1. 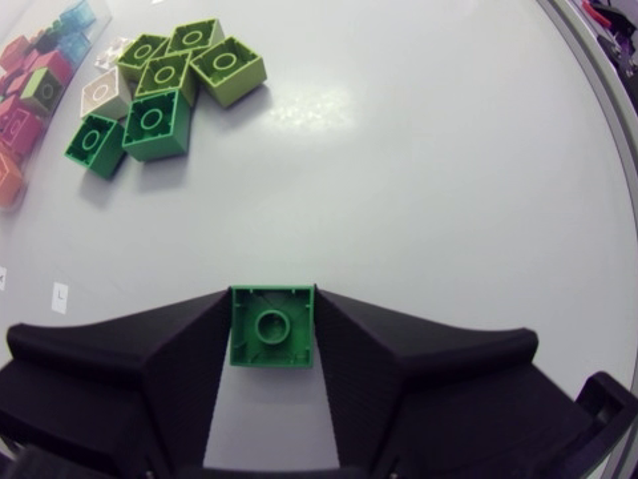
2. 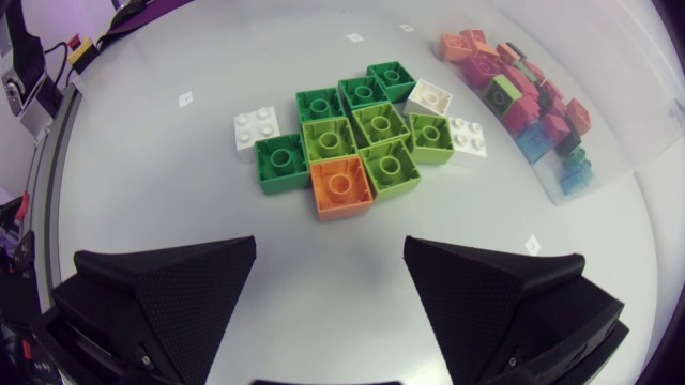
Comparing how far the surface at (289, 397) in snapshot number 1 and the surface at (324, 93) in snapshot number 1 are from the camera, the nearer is the surface at (289, 397) in snapshot number 1.
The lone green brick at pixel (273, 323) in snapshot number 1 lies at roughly 4.2 in from the camera.
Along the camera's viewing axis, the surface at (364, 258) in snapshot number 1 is 5.4 in out.
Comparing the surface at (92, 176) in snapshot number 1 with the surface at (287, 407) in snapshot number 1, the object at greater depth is the surface at (92, 176) in snapshot number 1.
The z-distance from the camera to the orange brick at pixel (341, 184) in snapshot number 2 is 5.8 in.
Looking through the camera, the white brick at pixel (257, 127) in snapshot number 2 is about 6.4 in away.
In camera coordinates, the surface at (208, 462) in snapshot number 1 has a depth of 4.5 in.
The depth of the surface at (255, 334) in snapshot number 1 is 4.3 in.
